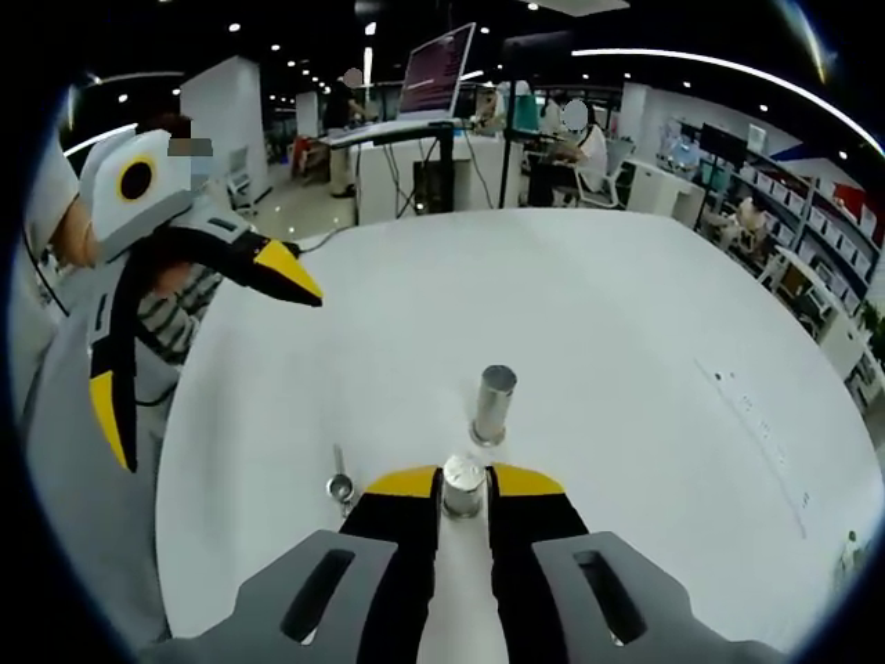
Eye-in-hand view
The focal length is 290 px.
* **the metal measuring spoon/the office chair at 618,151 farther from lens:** office chair
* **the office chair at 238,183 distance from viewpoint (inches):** 92.2
